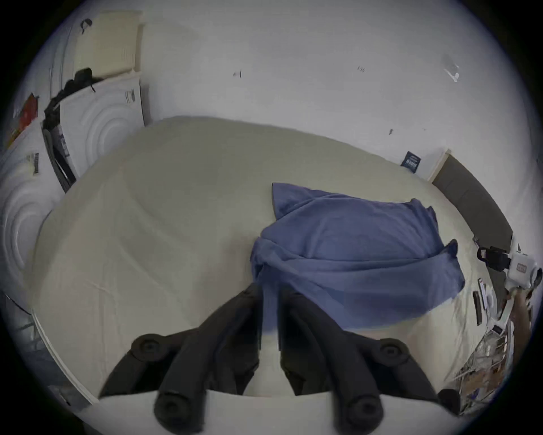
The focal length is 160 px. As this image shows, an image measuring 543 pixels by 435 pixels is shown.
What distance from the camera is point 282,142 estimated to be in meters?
0.604

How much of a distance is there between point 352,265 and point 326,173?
319 mm

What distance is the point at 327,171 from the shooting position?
48.8 centimetres

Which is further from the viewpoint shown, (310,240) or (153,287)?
(310,240)

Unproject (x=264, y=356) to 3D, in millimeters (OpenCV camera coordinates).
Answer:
(-9, 175, 153)

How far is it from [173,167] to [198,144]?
0.549 ft

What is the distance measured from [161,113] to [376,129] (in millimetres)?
1405

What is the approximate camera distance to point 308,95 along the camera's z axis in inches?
27.30

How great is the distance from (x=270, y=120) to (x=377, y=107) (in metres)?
0.661

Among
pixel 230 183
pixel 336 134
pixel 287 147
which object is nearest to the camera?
pixel 230 183

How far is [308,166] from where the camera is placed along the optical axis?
0.482m

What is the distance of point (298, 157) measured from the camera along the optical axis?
51.6 centimetres

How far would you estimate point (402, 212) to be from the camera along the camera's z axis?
0.379 metres

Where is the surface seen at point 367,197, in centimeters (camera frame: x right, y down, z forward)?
(29.0, -6.4, 43.1)

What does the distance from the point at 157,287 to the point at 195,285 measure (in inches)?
2.41

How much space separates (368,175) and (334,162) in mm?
153

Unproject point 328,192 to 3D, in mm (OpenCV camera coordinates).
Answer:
(140, -63, 380)

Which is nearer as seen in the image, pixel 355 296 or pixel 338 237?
pixel 355 296

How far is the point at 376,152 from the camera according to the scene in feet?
2.872

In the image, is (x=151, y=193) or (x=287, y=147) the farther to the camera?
(x=287, y=147)

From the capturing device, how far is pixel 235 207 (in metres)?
0.309

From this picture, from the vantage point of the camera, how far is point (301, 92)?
682 millimetres

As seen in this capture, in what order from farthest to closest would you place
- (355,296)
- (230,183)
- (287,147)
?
1. (287,147)
2. (230,183)
3. (355,296)
